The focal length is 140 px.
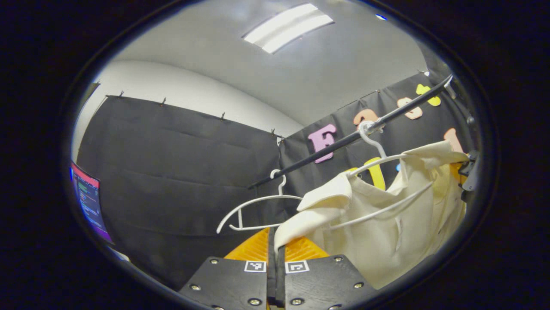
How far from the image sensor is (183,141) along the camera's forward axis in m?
0.856

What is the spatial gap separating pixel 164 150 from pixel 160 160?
92 mm

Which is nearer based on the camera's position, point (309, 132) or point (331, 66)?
point (309, 132)

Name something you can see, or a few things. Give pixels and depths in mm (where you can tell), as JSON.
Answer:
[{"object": "black rail", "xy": [343, 139], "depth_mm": 275}, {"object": "white hanger", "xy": [384, 159]}]

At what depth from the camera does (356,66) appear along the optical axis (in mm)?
1592

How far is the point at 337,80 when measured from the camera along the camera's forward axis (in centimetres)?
202.0

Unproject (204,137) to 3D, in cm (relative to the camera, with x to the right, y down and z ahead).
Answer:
(-56.8, -18.5, 100.4)

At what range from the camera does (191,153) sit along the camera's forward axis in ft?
2.798

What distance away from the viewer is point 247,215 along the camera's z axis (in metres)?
0.826

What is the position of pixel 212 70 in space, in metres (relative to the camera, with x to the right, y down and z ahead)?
(-1.131, -1.796, 1.855)

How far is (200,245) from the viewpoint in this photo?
1.769 feet

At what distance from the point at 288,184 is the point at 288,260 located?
1.079 m

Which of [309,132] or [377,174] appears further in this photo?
[309,132]

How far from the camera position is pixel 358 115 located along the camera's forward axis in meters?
0.961

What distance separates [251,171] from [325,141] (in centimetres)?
67.8

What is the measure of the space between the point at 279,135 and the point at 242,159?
28.28 inches

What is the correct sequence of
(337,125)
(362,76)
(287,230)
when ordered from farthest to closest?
1. (362,76)
2. (337,125)
3. (287,230)

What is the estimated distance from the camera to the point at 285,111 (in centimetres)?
290.9
